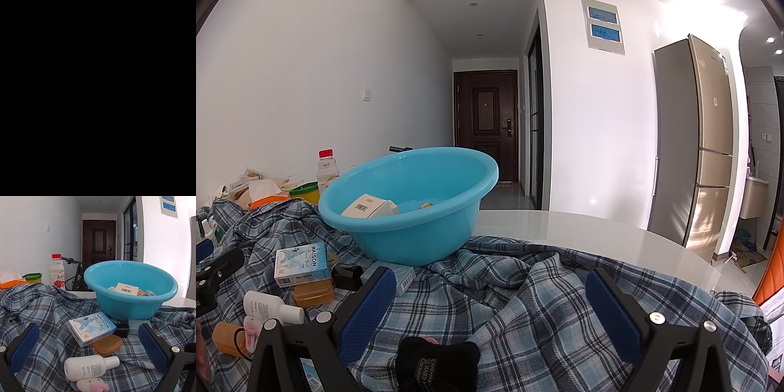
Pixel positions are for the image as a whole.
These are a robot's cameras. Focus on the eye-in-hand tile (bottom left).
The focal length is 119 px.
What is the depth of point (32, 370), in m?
0.142
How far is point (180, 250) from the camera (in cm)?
137.6
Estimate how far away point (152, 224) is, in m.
1.337
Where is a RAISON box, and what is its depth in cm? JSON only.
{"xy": [92, 331], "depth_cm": 21.6}
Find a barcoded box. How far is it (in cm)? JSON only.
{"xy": [126, 289], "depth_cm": 29.4}
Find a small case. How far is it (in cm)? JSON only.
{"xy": [107, 345], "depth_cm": 21.1}
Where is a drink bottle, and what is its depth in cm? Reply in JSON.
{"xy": [56, 270], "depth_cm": 46.4}
